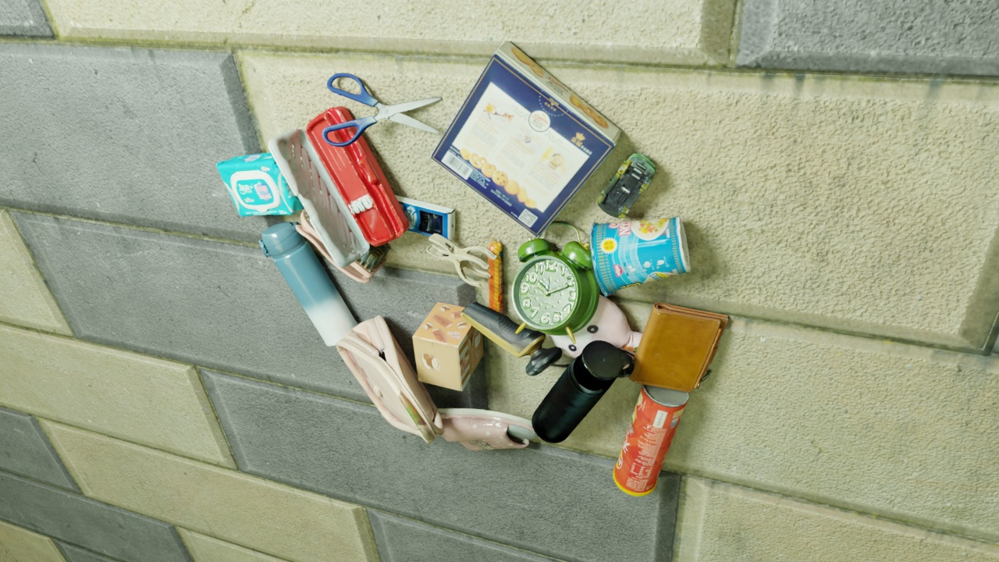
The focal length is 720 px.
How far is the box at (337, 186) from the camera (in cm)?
99.2
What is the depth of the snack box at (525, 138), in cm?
90.2
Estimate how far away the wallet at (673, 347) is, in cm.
99.1
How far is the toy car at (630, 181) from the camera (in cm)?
88.9
